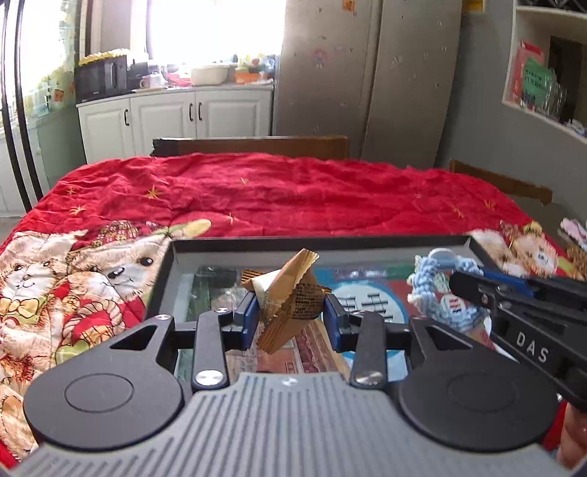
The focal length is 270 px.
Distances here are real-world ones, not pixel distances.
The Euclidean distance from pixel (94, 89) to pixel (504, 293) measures 208.9 cm.
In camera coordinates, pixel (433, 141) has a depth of 130.1 cm.
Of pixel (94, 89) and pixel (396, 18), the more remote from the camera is pixel (94, 89).
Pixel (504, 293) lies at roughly 11.1 cm from the camera.
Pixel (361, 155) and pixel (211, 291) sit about 128.5 cm from each other.
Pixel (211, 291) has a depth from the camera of 21.9 cm.
